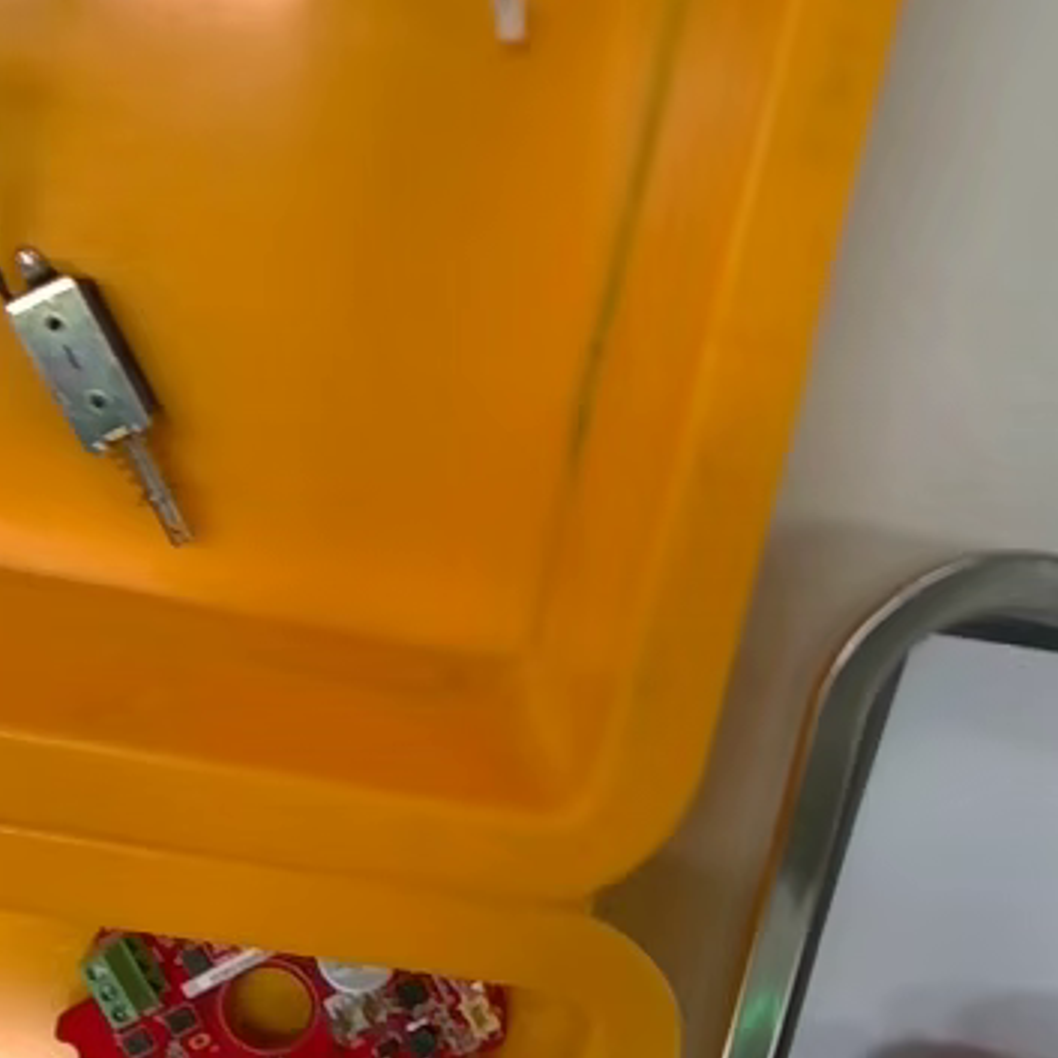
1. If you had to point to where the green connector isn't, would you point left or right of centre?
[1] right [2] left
1
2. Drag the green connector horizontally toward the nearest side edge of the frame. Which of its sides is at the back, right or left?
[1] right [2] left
1
